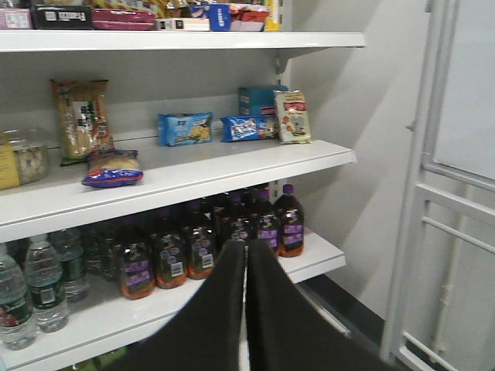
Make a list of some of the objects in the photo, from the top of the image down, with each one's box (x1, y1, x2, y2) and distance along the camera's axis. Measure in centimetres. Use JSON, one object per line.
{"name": "black box", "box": [32, 5, 93, 29], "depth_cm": 61.6}
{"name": "blue box", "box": [238, 85, 288, 116], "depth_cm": 117.6}
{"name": "blue snack bag", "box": [159, 112, 213, 146], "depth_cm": 105.4}
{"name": "blue snack bag", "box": [221, 116, 278, 142], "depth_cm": 112.3}
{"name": "clear plastic jar", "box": [3, 128, 49, 185], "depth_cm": 77.1}
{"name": "blue snack bag", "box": [82, 149, 143, 188], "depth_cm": 78.3}
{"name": "dark juice bottle", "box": [274, 184, 304, 257], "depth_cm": 105.2}
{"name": "dark juice bottle", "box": [251, 189, 280, 254], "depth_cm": 102.4}
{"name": "dark juice bottle", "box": [220, 191, 252, 245], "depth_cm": 99.7}
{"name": "dark juice bottle", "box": [180, 199, 217, 280], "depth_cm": 94.8}
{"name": "dark juice bottle", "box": [150, 206, 187, 288], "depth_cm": 91.2}
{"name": "dark juice bottle", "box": [116, 215, 155, 299], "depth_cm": 89.0}
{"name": "clear plastic water bottle", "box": [49, 228, 89, 302], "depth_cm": 82.6}
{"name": "clear plastic water bottle", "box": [25, 234, 69, 332], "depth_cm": 75.7}
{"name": "clear plastic water bottle", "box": [0, 243, 37, 350], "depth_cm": 73.5}

